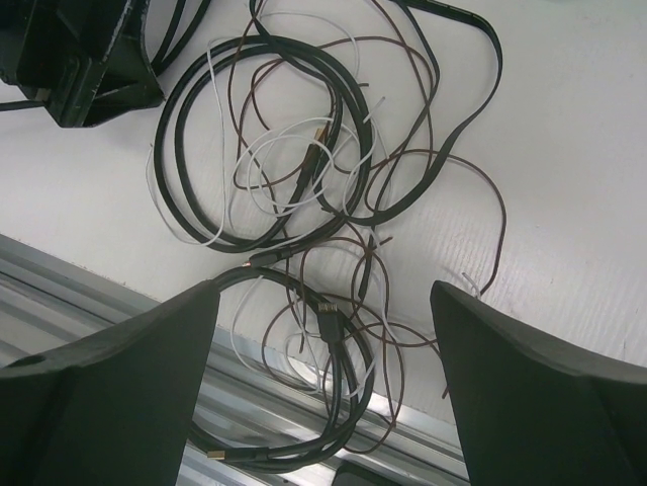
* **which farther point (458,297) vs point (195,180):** point (195,180)
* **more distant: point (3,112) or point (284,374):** point (3,112)
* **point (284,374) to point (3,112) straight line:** 0.31 meters
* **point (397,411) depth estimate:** 0.26 meters
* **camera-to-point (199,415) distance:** 0.28 meters
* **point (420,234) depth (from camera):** 0.26 meters
